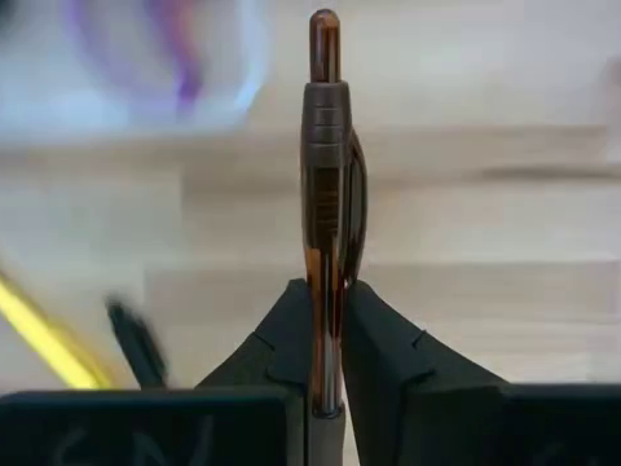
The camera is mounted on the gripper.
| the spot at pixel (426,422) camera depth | 55 mm |
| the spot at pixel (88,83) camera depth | 177 mm |
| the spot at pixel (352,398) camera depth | 87 mm |
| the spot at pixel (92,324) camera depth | 194 mm |
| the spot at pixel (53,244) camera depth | 188 mm |
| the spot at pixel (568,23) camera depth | 176 mm |
